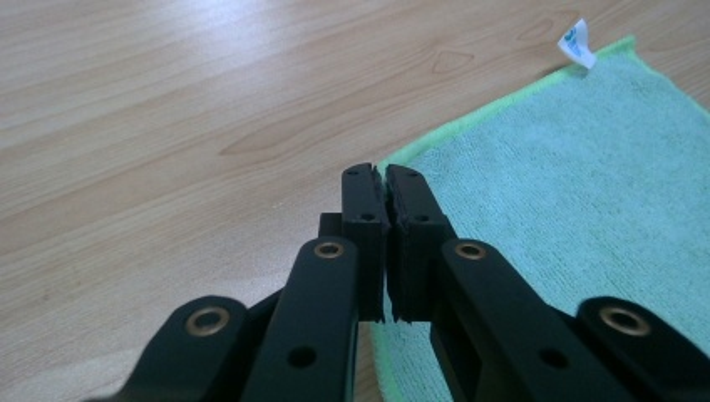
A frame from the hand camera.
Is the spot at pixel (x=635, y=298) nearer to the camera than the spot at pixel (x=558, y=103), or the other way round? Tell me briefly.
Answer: Looks like the spot at pixel (x=635, y=298).
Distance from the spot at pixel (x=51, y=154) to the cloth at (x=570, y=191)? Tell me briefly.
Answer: Looks like 24.3 cm.
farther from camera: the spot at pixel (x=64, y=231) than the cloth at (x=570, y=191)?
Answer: nope
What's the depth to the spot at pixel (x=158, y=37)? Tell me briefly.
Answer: That's 19.9 cm.
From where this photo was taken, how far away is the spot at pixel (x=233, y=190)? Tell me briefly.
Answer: It's 16.1 cm away.
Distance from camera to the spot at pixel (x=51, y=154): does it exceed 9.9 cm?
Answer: yep
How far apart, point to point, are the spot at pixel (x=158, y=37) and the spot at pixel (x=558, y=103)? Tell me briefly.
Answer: approx 22.7 cm
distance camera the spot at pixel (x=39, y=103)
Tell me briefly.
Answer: Maybe 17.2 cm.
